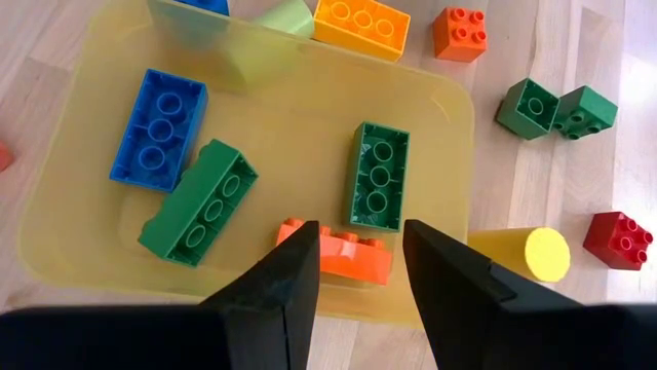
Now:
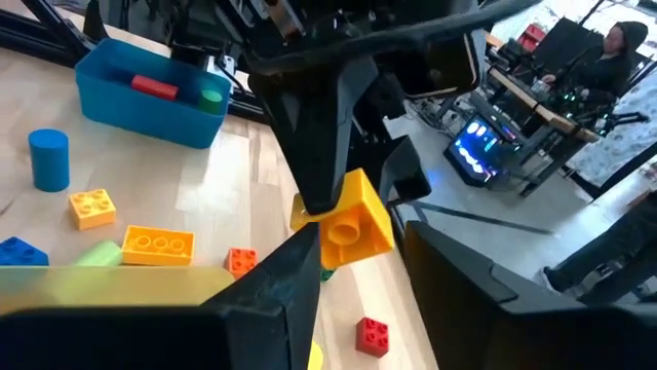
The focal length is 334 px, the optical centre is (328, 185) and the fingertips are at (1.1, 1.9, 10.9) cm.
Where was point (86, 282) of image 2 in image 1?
[271, 52]
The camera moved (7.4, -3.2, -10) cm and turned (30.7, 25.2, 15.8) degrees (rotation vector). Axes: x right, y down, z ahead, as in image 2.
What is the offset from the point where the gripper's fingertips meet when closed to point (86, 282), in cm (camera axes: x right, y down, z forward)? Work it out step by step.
Same point in image 1: (271, 52)
Lens distortion: small
Without the rotation = (271, 52) rotated by (-30.7, -25.2, -15.8) degrees = (86, 278)
Parallax in y = 278 − 282 = -4 px, too small to triangulate
Estimated depth ≈ 25.7 cm
Right of the camera ≈ -18.8 cm
Down from the camera ≈ 7.5 cm
Offset = (right, down, depth) − fingertips = (-18.8, 7.5, 25.7) − (1.1, 1.9, 10.9) = (-19.9, 5.6, 14.8) cm
If I closed now, would that point be between the fingertips? no
